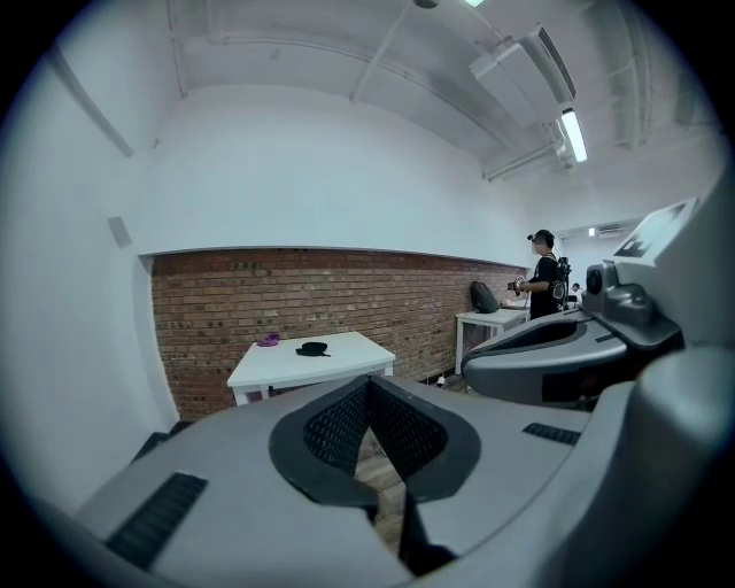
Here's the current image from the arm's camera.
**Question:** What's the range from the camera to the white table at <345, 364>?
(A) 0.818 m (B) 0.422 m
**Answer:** A

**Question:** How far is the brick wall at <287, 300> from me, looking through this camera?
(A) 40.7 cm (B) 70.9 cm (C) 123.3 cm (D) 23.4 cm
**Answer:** C

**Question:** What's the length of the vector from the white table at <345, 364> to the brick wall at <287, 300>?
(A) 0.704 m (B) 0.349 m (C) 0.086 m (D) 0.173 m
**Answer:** A

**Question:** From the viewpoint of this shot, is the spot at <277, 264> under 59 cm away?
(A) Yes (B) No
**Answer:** B

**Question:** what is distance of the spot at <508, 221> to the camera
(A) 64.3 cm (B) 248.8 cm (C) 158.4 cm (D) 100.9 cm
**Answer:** B

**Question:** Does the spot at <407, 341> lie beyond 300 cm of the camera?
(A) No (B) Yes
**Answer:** A

